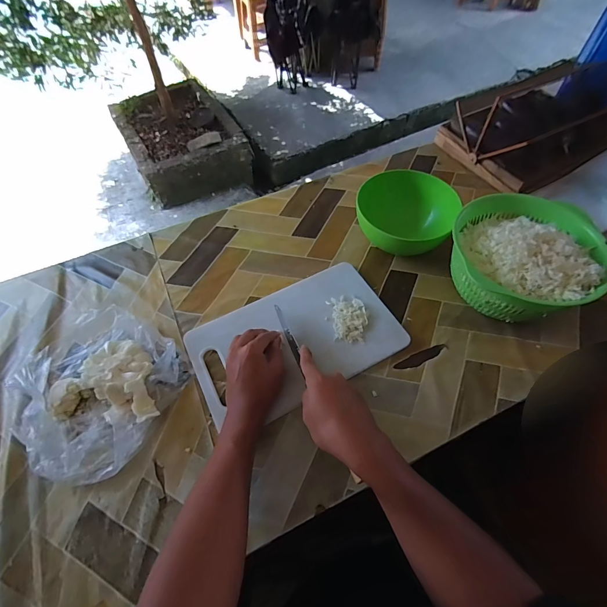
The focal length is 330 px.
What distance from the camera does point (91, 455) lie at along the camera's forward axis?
447 mm

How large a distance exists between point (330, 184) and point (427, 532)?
664 millimetres

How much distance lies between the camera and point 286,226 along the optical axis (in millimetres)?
696

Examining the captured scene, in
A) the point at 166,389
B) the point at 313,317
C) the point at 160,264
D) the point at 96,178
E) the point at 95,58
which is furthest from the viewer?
the point at 96,178

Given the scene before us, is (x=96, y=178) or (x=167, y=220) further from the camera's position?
(x=96, y=178)

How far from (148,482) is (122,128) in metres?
2.445

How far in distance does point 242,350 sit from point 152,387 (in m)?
0.161

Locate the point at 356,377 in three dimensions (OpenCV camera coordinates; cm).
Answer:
(8.3, 11.5, 51.6)

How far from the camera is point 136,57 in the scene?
2079 millimetres

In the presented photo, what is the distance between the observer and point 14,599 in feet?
1.228

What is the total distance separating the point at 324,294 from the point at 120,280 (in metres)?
0.387

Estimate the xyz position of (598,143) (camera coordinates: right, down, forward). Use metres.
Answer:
(0.670, -0.363, 0.754)

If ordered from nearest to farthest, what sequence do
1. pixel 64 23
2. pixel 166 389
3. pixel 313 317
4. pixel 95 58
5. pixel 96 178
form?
pixel 166 389 < pixel 313 317 < pixel 64 23 < pixel 95 58 < pixel 96 178

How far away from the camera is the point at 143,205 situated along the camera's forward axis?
214.9 centimetres

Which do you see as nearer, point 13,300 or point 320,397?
point 320,397

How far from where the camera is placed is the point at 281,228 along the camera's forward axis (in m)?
0.693

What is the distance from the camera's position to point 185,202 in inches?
84.55

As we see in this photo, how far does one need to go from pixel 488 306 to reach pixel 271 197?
1.598 feet

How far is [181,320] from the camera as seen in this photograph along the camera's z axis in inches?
22.78

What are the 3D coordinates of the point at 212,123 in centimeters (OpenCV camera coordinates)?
(-59.7, -118.5, 218.1)

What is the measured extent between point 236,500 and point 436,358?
35.4 centimetres

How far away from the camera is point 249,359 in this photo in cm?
45.5

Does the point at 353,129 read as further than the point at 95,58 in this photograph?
Yes
